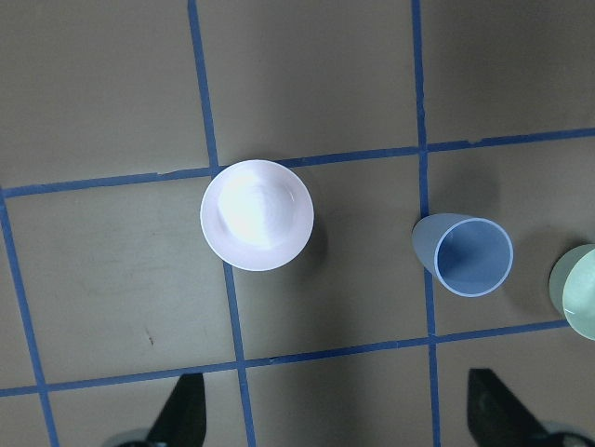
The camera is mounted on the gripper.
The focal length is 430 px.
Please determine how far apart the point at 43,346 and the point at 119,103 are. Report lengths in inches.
11.8 in.
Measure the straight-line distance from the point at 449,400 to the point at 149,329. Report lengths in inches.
15.4 in.
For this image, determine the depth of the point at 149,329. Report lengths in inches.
20.3 in.
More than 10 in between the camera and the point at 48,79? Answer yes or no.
Yes.
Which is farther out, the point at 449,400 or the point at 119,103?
The point at 449,400.
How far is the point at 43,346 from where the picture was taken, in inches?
20.1 in.
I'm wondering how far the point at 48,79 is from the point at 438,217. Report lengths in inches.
17.6 in.
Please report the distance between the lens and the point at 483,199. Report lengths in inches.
20.3 in.
